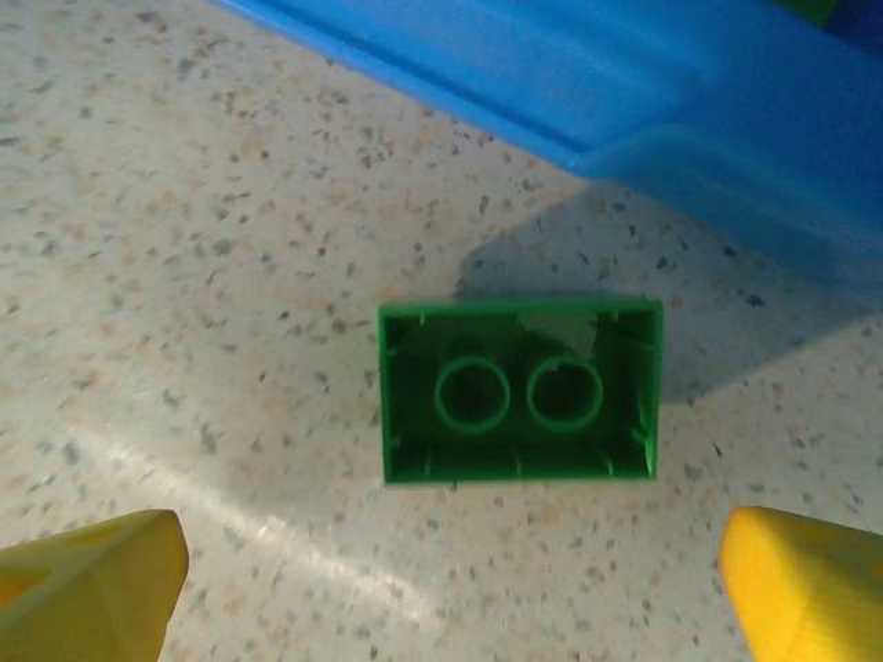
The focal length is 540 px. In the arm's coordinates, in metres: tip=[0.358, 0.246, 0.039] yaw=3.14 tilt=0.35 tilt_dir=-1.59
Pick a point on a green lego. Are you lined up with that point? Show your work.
Green lego: at (501, 389)
Going straight down, the gripper lands at: (450, 481)
Offset right in the image ~ 0.009 m
Offset up in the image ~ 0.025 m
Image right, in the arm's axes = (cos(yaw), sin(yaw)) = (cos(3.14), sin(3.14)) = (-1.000, 0.002)
Image up, in the arm's axes = (-sin(yaw), cos(yaw)) = (-0.002, -1.000)
Move = offset right * image right + offset up * image up = 0.009 * (-1.000, 0.002) + 0.025 * (-0.002, -1.000) = (-0.009, -0.025) m
Target = tip + move = (0.358, 0.246) + (-0.009, -0.025) = (0.349, 0.221) m
Distance to move = sqrt((-0.009)**2 + (-0.025)**2) = 0.027 m
Lined up (within 0.02 m)? 0.027 >= 0.02, so no
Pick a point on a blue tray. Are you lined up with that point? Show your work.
Blue tray: at (727, 109)
Going straight down, the gripper lands at: (450, 481)
Offset right in the image ~ 0.028 m
Offset up in the image ~ 0.061 m
Image right, in the arm's axes = (cos(yaw), sin(yaw)) = (cos(3.14), sin(3.14)) = (-1.000, 0.002)
Image up, in the arm's axes = (-sin(yaw), cos(yaw)) = (-0.002, -1.000)
Move = offset right * image right + offset up * image up = 0.028 * (-1.000, 0.002) + 0.061 * (-0.002, -1.000) = (-0.028, -0.061) m
Target = tip + move = (0.358, 0.246) + (-0.028, -0.061) = (0.330, 0.185) m
Distance to move = sqrt((-0.028)**2 + (-0.061)**2) = 0.067 m
Lined up (within 0.02 m)? 0.067 >= 0.02, so no
